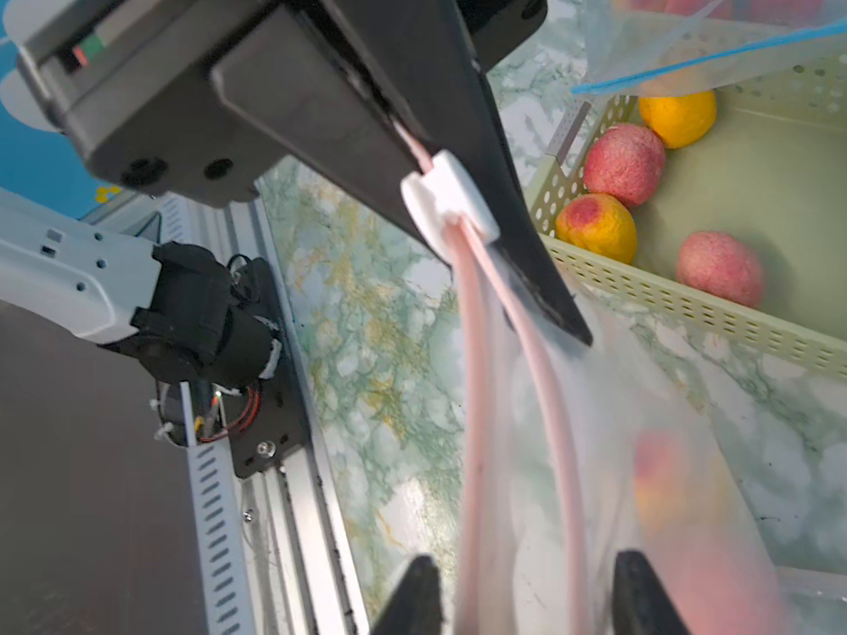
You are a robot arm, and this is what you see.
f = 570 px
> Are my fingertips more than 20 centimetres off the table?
Yes.
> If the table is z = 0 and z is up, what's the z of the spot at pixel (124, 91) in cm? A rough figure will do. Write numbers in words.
Thirty-seven centimetres.
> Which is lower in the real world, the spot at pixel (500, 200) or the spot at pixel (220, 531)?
The spot at pixel (220, 531).
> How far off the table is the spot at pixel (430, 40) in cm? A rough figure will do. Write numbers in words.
Thirty-six centimetres.
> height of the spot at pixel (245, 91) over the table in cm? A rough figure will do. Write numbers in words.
Thirty-seven centimetres.
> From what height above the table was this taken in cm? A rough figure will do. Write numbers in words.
Forty-three centimetres.
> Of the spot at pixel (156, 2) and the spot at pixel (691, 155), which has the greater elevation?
The spot at pixel (156, 2).
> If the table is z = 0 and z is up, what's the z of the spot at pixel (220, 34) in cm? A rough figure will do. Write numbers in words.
Thirty-seven centimetres.
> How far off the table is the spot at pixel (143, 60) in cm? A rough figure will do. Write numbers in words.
Thirty-eight centimetres.
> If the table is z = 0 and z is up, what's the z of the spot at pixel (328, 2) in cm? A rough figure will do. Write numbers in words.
Thirty-seven centimetres.
